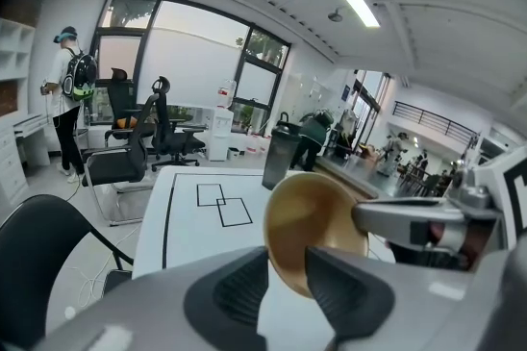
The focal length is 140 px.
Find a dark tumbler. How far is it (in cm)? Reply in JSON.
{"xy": [284, 143], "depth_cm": 39.5}
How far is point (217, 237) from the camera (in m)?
0.251
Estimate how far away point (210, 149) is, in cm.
213.0
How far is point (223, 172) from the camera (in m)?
0.469
